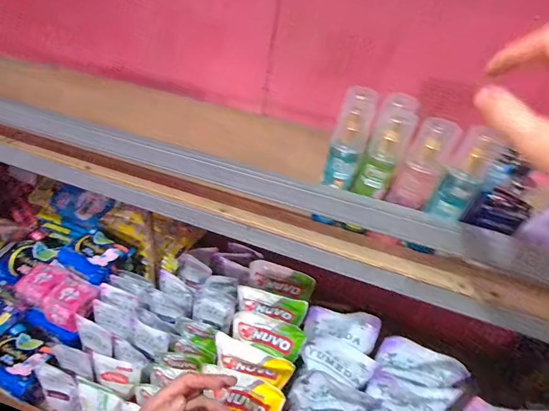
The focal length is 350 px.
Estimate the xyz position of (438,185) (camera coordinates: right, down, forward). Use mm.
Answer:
(176, -22, 417)

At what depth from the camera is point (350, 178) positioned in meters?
0.435

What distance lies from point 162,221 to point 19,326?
1.143ft

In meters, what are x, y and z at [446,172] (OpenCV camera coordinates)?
(0.181, -0.035, 0.408)

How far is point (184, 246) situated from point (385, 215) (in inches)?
17.50

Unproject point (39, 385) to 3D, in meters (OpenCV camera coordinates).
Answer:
(-0.405, 0.313, 0.562)

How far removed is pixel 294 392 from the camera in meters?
0.602

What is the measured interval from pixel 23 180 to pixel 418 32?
95.3cm

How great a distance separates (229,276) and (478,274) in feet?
1.544

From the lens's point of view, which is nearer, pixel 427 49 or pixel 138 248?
pixel 427 49

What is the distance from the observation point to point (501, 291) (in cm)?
43.2

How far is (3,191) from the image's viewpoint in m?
0.855

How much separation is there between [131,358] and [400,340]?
0.475 metres

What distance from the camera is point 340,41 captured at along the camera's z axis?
662 millimetres

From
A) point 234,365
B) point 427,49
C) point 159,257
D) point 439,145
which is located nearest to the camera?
point 439,145

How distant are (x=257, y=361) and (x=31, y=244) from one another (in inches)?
23.59

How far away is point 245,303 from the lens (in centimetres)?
68.9

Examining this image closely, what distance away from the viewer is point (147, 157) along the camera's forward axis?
428mm

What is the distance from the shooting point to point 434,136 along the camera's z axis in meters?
0.388

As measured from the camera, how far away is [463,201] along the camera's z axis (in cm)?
42.0

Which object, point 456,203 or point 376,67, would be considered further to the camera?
point 376,67

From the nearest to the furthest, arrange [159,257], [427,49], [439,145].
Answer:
[439,145], [427,49], [159,257]

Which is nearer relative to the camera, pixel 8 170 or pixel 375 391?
pixel 375 391
